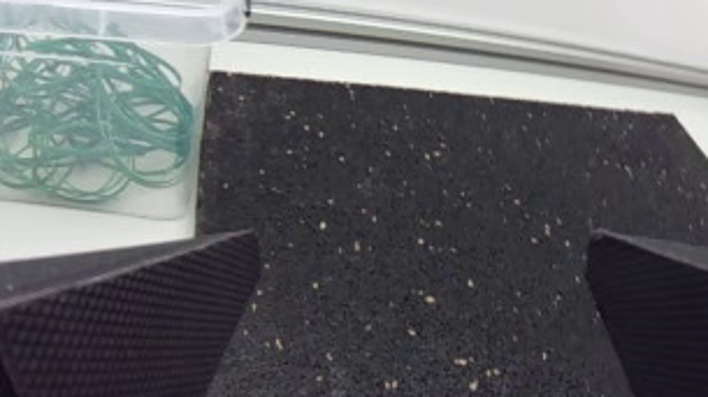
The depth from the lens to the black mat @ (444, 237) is 15.7 inches.
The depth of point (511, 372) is 12.7 inches.
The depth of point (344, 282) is 13.8 inches.
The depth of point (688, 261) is 2.5 inches.
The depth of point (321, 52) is 22.3 inches.
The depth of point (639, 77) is 27.3 inches.
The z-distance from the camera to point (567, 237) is 16.7 inches.
